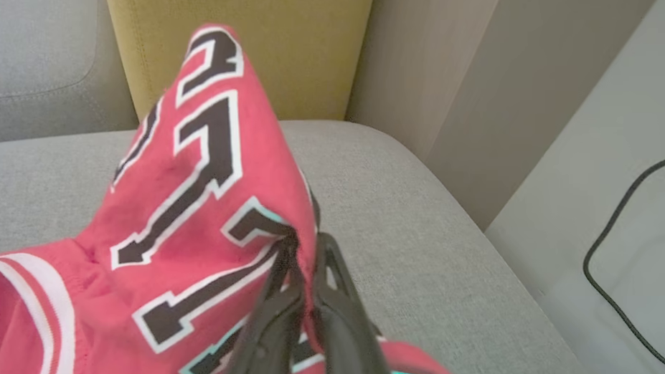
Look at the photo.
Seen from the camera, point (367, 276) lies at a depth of 0.26 meters.
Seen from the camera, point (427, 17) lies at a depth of 0.43 meters.
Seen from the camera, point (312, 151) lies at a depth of 0.37 meters.
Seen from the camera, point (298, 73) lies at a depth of 0.48 meters.
